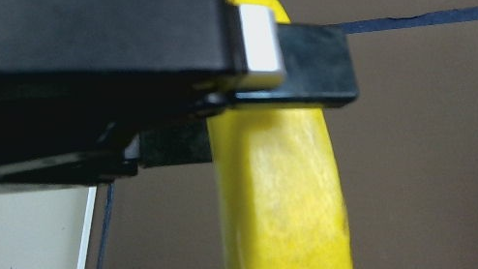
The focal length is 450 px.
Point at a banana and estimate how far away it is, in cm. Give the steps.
Location: (285, 202)
Opposite edges: (221, 215), (343, 203)
Apparent size = sqrt((343 - 221)^2 + (215 - 203)^2) = 123 px
Actual size: about 3.4 cm
Depth = focal length * actual size / apparent size = 450 * 3.4 / 123 = 12.4 cm
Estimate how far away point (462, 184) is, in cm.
29.2
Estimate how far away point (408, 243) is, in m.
0.301
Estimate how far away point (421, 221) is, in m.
0.299
